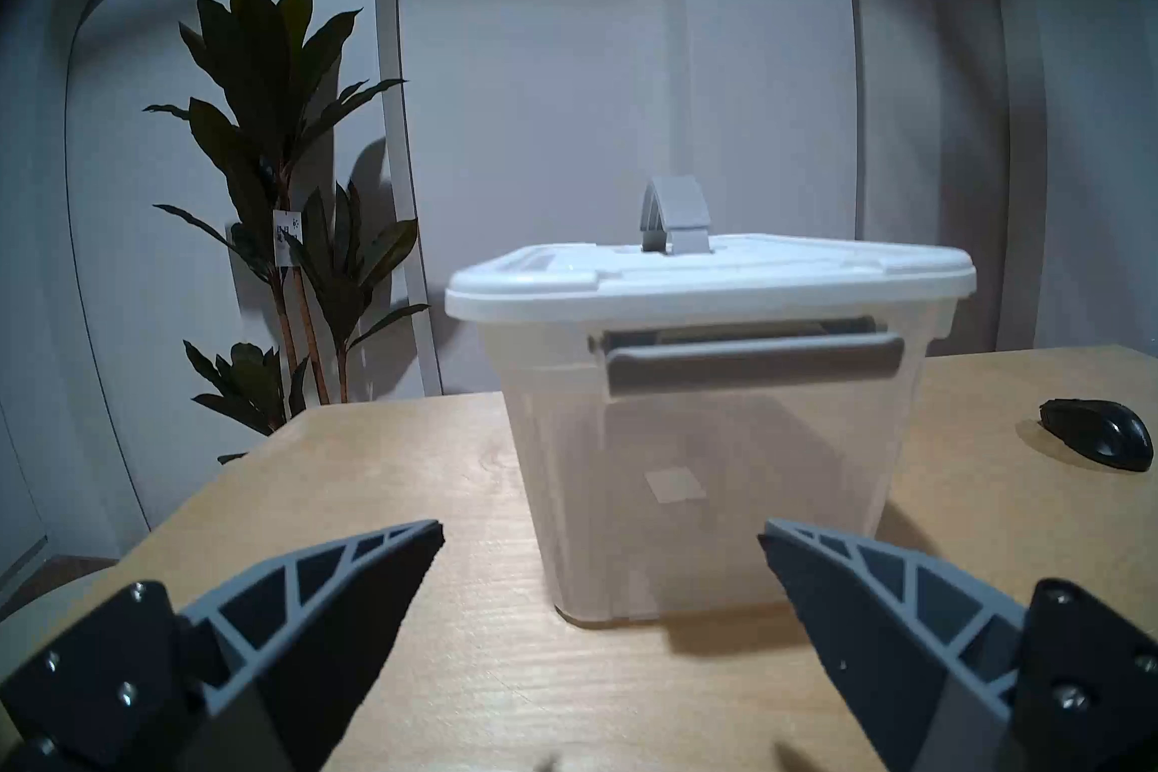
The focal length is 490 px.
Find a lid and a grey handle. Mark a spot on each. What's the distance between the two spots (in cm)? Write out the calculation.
Lid: at (752, 277), depth ≈ 15.8 cm
Grey handle: at (681, 367), depth ≈ 15.8 cm
Offset in the image plane ≈ 3.8 cm
Depth offset = 15.8 − 15.8 = 0.0 cm
Total distance = √(offset in the image plane² + depth offset²) = √(3.8² + 0.0²) = 3.8 cm
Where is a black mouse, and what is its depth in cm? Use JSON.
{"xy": [1096, 436], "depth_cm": 33.0}
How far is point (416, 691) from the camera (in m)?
0.197
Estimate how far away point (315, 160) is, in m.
1.170
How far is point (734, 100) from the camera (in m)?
1.257
